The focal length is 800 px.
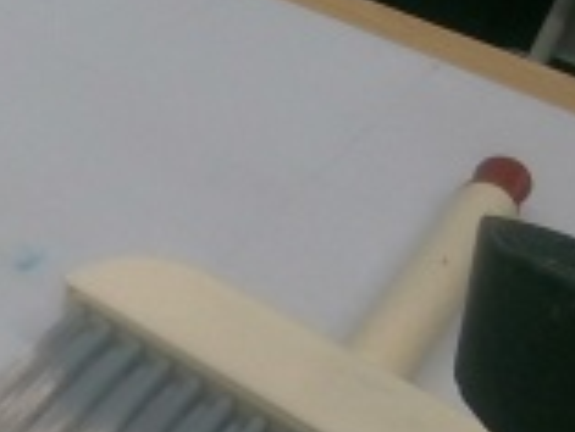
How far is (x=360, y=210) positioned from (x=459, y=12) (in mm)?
1610

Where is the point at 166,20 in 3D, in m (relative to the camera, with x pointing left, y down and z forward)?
(0.065, -0.103, 0.419)

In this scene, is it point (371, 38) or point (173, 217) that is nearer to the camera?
point (173, 217)

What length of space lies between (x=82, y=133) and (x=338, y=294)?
0.12 m

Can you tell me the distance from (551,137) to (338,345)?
0.21m

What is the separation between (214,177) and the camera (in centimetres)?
31.5

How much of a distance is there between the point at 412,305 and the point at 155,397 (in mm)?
94

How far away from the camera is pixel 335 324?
0.26m

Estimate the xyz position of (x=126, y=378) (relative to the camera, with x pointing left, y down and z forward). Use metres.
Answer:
(0.045, 0.046, 0.217)

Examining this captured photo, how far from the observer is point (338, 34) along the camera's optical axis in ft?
1.47

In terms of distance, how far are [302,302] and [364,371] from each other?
44 millimetres

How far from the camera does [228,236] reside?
0.29 m

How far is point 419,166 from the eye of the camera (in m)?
0.36

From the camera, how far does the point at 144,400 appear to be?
0.698 ft

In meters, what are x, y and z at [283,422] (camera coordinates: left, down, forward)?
(0.002, 0.055, 0.211)

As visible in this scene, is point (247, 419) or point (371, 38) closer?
point (247, 419)

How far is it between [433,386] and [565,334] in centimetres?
17.5

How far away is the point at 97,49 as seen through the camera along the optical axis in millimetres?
378

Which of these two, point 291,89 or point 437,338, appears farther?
point 291,89

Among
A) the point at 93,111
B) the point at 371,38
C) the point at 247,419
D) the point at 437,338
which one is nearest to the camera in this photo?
the point at 247,419

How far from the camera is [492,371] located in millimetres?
94

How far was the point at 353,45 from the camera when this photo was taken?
44.2 cm

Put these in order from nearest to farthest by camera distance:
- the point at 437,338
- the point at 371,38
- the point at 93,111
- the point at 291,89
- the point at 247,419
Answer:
the point at 247,419 < the point at 437,338 < the point at 93,111 < the point at 291,89 < the point at 371,38
